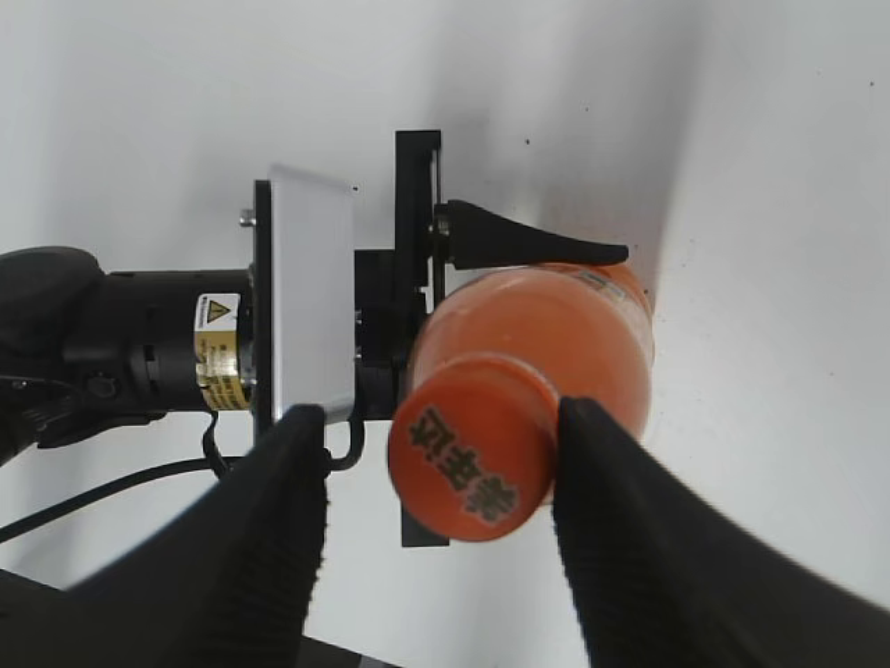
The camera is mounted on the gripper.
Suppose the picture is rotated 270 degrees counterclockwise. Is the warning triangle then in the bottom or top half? Top
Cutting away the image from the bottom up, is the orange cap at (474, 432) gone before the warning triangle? Yes
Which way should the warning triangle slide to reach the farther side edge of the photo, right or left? Right
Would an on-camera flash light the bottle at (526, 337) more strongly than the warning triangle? Yes
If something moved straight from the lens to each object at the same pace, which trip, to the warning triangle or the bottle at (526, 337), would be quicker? The bottle
